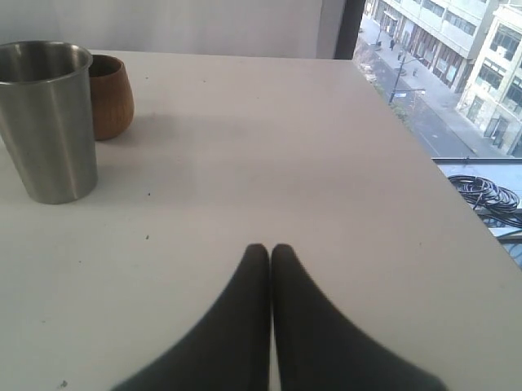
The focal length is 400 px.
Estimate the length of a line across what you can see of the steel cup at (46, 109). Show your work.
Real size ≈ 15.0 cm
Opposite edges: (44, 41), (51, 204)
Size in pixels = √((51 - 44)² + (204 - 41)²) = 163 px
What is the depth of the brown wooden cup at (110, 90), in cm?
46.5
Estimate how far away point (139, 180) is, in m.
0.433
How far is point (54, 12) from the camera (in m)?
0.732
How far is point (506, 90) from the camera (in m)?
1.651
